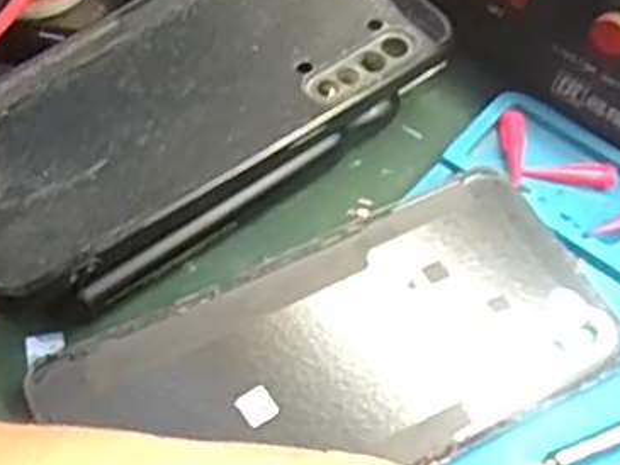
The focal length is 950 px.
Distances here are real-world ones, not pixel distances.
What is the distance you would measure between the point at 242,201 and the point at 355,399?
0.213 ft

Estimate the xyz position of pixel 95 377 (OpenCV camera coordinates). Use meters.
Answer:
(-0.056, 0.038, 0.247)

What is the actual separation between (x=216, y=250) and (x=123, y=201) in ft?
0.114

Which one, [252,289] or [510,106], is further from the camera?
[510,106]

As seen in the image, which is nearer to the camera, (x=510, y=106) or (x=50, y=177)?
(x=50, y=177)

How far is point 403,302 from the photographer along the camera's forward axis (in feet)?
0.896

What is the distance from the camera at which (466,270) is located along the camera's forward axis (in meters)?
0.281

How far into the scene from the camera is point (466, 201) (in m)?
0.293

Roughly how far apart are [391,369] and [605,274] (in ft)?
0.240

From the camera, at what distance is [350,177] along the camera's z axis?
304 millimetres

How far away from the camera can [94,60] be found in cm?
29.1

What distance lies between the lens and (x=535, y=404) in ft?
0.860

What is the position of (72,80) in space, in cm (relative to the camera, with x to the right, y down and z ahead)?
(-7.3, -4.7, 28.7)

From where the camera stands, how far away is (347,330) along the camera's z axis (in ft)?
0.870

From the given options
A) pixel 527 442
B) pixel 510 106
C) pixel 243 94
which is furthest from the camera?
pixel 510 106

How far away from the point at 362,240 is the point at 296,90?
49mm

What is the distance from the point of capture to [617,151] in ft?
1.010

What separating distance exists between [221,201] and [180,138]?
0.078ft

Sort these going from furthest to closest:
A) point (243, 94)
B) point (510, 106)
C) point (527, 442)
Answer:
1. point (510, 106)
2. point (243, 94)
3. point (527, 442)

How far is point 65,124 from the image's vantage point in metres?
0.276

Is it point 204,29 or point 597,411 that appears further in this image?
point 204,29

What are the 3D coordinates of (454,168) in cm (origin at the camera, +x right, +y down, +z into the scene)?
(4.4, -2.0, 30.3)

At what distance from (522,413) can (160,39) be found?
153mm
